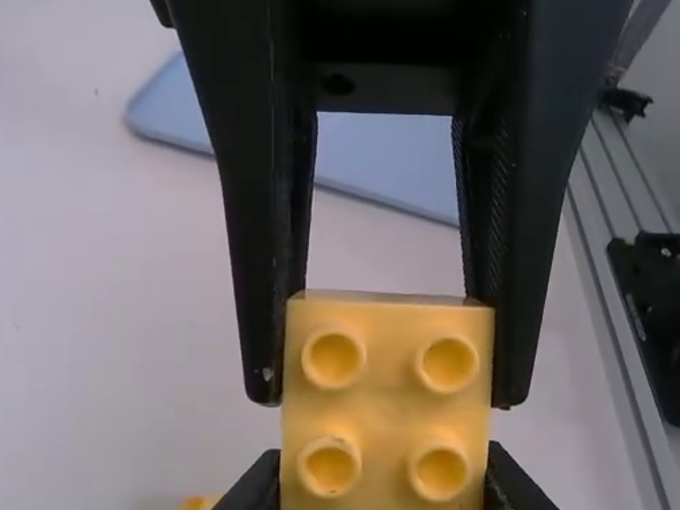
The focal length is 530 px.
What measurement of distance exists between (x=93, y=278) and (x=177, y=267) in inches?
2.20

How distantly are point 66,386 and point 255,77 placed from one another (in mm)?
301

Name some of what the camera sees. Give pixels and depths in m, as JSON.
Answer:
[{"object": "yellow block", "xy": [386, 420], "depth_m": 0.076}]

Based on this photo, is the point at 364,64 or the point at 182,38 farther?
the point at 364,64

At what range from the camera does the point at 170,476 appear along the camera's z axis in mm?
290

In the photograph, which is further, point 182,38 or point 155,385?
point 155,385

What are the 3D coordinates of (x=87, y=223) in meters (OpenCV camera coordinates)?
(-0.190, -0.023, 0.412)

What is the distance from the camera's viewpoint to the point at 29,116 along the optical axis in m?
0.487

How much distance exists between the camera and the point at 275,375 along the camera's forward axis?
7.7 cm

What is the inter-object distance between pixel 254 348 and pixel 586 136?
27.96 inches

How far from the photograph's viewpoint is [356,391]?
76 mm

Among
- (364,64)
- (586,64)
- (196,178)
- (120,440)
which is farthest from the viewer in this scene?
(196,178)

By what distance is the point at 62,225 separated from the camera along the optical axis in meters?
0.405

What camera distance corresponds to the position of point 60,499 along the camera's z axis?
0.271 meters

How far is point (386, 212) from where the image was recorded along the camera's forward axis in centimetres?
51.3

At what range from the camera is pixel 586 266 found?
0.514 meters

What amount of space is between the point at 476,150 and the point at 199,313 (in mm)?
300

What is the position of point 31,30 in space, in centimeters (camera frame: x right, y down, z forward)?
(-32.3, -23.5, 58.9)
